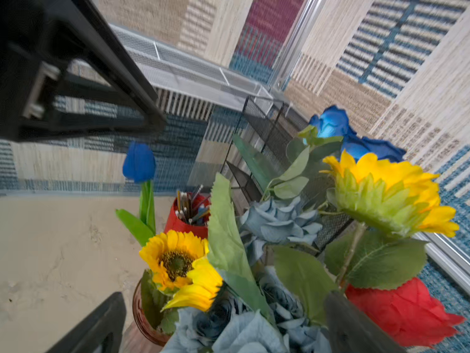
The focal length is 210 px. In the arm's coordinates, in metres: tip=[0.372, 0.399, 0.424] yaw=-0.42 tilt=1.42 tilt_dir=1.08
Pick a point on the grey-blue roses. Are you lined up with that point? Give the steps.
Grey-blue roses: pixel (253, 345)
Where the gripper would land, going straight down: below the image
Offset right in the image ≈ 0.036 m
Offset up in the image ≈ 0.004 m
Image right, in the arm's axes = (cos(yaw), sin(yaw)) = (cos(-0.42), sin(-0.42)) = (0.913, -0.408)
Image up, in the arm's axes = (-sin(yaw), cos(yaw)) = (0.408, 0.913)
Move = offset right * image right + offset up * image up = 0.036 * (0.913, -0.408) + 0.004 * (0.408, 0.913) = (0.035, -0.011) m
Target = tip + move = (0.372, 0.399) + (0.035, -0.011) = (0.407, 0.388) m
Length of the move = sqrt(0.035^2 + (-0.011)^2) = 0.037 m
Lined up (within 0.02 m)? 0.037 >= 0.02, so no
